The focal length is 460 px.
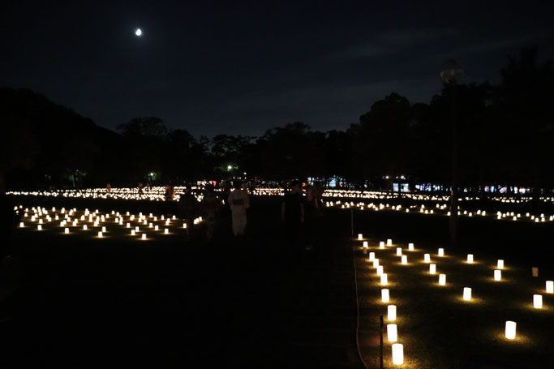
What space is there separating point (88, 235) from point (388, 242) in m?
10.8

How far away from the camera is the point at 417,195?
194 feet

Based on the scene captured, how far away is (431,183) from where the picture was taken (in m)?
68.2

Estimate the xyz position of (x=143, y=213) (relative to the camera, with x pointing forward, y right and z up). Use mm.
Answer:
(26875, -7756, -1703)

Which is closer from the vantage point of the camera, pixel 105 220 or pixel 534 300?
pixel 534 300

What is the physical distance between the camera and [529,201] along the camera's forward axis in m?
31.3

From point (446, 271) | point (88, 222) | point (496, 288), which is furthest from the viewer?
point (88, 222)

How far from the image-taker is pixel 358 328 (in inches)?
246

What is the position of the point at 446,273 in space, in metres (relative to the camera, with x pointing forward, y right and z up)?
(9.98, 3.67, -1.93)

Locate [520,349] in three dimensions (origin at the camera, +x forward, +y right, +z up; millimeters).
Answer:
(5449, 2877, -1947)

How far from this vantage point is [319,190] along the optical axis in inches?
890

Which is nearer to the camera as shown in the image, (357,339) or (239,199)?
(357,339)

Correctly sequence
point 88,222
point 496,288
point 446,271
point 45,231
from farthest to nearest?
point 88,222, point 45,231, point 446,271, point 496,288

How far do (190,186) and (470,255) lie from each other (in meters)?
8.61

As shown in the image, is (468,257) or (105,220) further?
(105,220)

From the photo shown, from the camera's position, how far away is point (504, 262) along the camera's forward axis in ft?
36.9

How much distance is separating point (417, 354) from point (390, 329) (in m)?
0.43

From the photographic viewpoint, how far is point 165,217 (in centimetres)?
2408

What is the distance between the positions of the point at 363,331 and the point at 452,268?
537 cm

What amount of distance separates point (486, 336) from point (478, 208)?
993 inches

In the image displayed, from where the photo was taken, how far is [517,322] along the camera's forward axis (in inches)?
255

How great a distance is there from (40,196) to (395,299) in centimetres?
4935

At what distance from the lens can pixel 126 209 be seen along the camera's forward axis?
3030 cm
